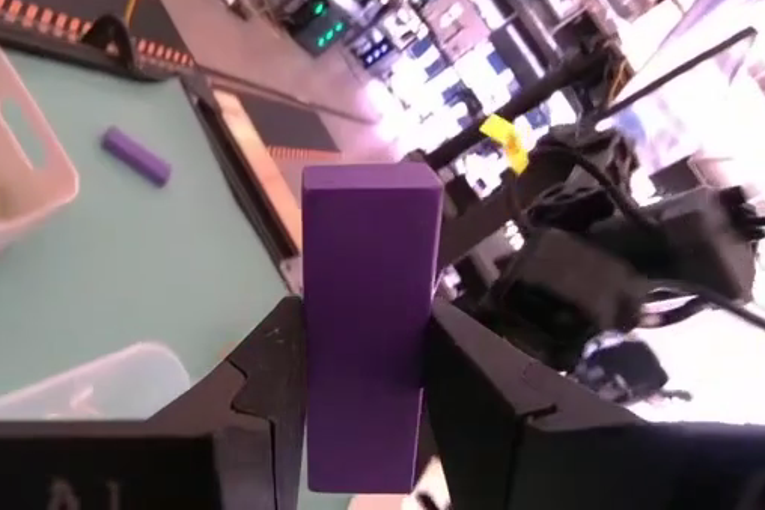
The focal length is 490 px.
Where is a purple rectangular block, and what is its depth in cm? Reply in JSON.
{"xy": [151, 166], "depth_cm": 51.2}
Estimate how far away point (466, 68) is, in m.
4.567
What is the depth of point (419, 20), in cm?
464.7
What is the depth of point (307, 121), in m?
3.627
